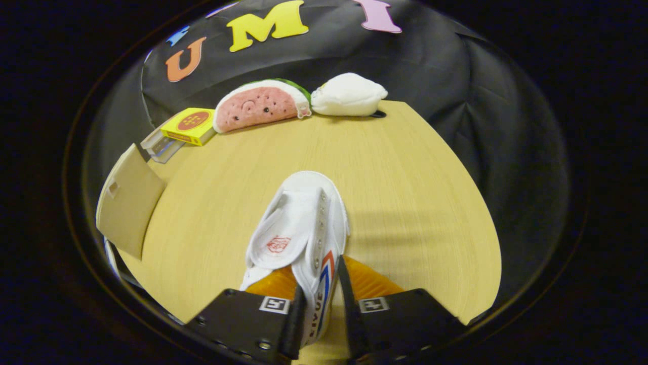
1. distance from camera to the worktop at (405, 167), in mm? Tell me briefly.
Estimated at 260 millimetres.
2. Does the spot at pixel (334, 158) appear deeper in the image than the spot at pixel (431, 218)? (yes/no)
Yes
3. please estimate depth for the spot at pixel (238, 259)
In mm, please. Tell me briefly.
That's 166 millimetres.
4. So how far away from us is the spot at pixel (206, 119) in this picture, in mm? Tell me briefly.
The depth is 407 millimetres.
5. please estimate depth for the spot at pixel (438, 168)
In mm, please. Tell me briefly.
Somewhere near 255 millimetres.
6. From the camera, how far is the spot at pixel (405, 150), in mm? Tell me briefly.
Its depth is about 296 millimetres.
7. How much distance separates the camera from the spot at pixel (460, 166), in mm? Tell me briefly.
Looks like 255 millimetres.
